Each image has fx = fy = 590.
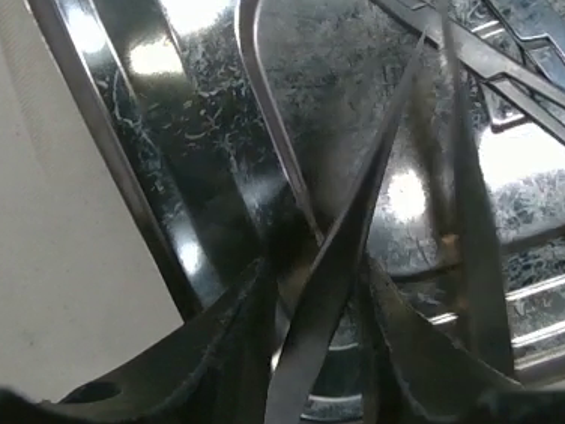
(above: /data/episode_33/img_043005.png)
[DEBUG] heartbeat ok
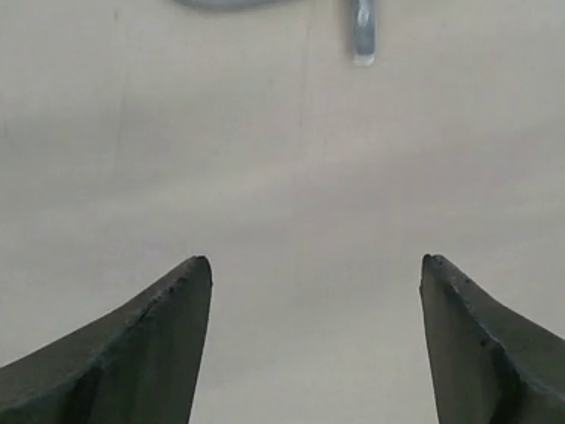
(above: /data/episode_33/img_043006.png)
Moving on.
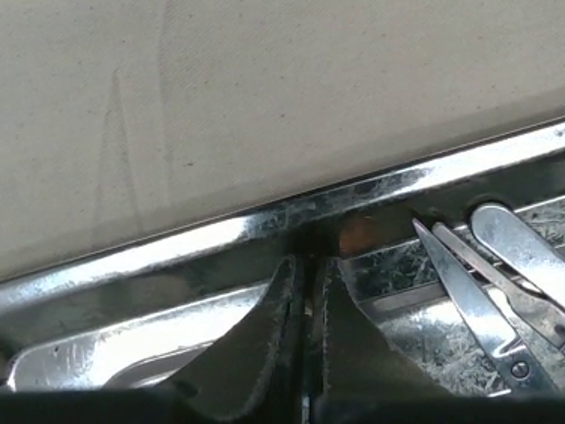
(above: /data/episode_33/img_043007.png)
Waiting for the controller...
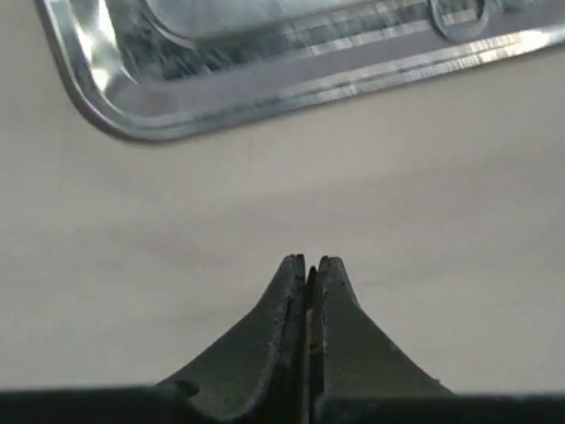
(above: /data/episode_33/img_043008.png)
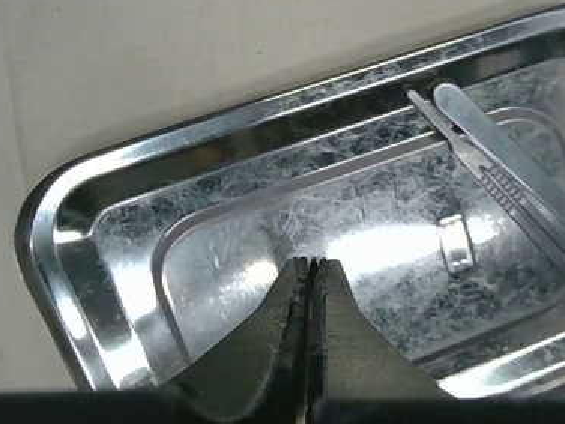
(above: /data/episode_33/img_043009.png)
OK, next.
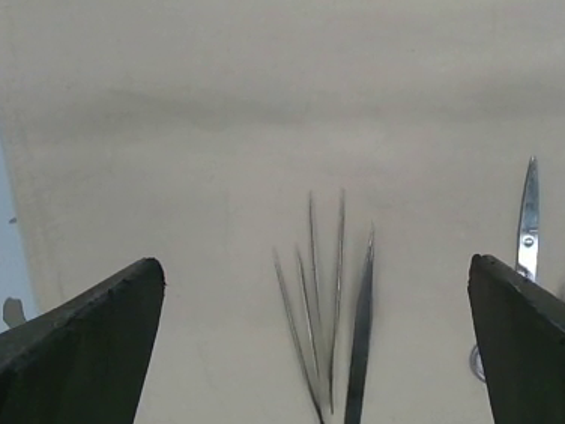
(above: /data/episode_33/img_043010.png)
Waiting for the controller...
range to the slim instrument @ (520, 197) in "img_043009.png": 0.226m
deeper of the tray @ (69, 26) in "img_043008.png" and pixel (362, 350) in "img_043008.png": the tray @ (69, 26) in "img_043008.png"
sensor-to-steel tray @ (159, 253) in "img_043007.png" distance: 0.153m
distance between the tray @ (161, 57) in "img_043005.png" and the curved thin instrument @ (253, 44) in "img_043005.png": 0.022m
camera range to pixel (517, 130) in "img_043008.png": 0.268m
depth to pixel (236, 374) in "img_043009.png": 0.080m
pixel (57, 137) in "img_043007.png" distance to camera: 0.152m
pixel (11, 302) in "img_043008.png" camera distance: 0.288m
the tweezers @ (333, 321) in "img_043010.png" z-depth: 0.340m
